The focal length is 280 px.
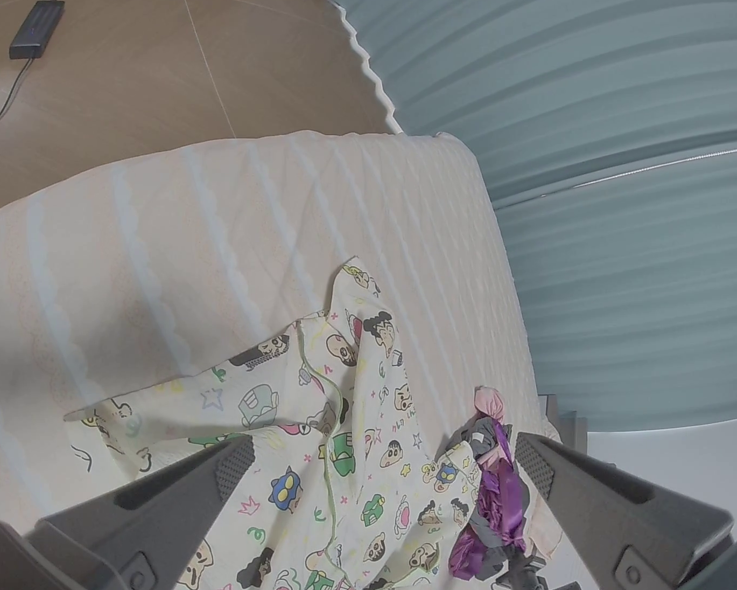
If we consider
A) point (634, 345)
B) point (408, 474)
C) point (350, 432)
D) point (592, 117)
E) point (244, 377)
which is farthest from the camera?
point (634, 345)

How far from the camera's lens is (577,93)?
0.886 meters

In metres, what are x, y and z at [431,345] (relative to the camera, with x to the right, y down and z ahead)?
(0.114, 0.092, 0.496)

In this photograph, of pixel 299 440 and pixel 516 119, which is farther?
pixel 516 119

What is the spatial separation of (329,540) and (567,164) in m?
1.538

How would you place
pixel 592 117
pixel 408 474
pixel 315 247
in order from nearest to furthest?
pixel 315 247
pixel 408 474
pixel 592 117

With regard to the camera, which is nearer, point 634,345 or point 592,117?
point 592,117

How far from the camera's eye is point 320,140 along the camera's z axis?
1.267 ft

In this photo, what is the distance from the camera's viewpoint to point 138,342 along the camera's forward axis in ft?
0.580

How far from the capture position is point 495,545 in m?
0.403

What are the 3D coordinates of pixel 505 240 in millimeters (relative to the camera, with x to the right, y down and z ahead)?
(727, -298, 1379)

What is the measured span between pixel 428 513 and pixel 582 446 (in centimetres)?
182.7

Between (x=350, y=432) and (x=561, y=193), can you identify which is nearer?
(x=350, y=432)

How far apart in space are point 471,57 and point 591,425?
8.007 ft

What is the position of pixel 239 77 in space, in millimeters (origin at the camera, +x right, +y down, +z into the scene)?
(-426, -709, 730)

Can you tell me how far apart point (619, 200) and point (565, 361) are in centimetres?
99.2

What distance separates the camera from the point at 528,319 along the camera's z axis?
4.912ft

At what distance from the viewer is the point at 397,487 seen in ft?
1.181

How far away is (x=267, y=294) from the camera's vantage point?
27.5cm

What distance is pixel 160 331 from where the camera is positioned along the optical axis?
0.192 meters

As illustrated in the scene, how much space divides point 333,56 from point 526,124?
1004mm

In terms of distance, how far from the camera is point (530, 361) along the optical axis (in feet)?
3.894

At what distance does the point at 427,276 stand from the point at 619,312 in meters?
1.400
